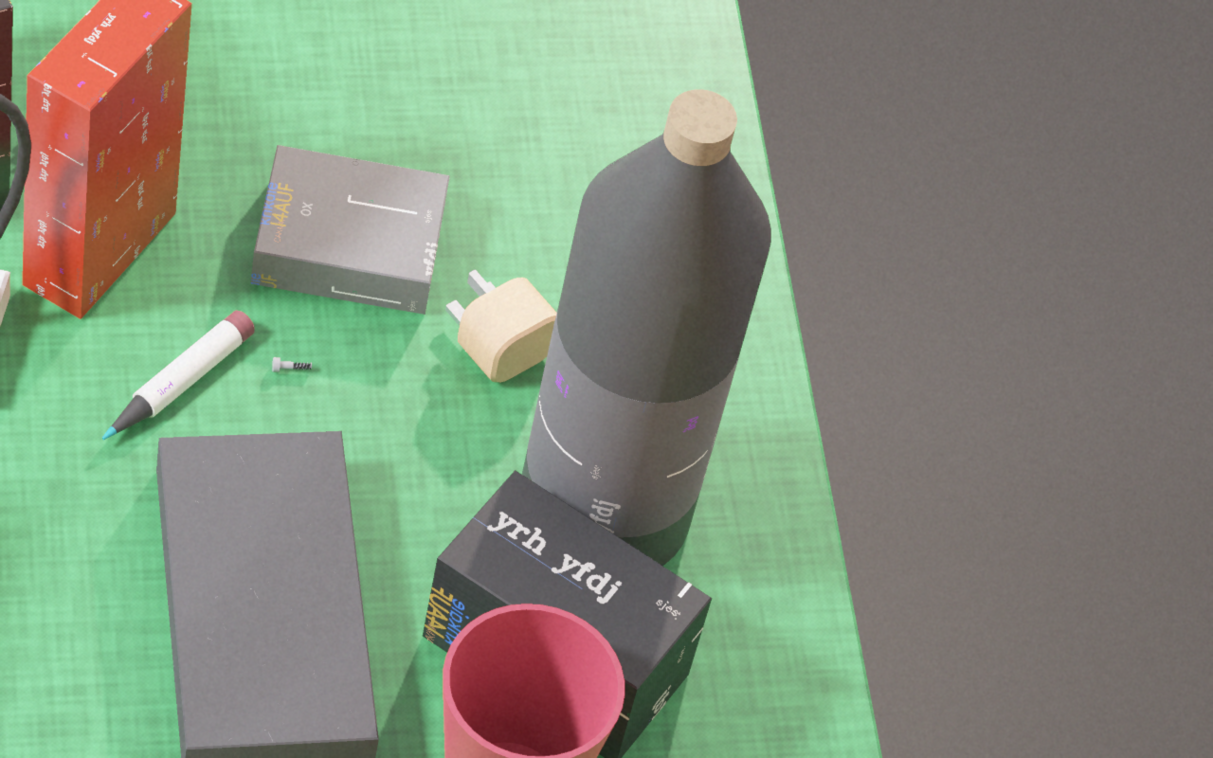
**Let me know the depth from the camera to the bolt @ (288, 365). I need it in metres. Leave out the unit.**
1.92

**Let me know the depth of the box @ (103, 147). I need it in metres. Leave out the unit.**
1.83

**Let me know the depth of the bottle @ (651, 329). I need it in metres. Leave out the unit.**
1.71

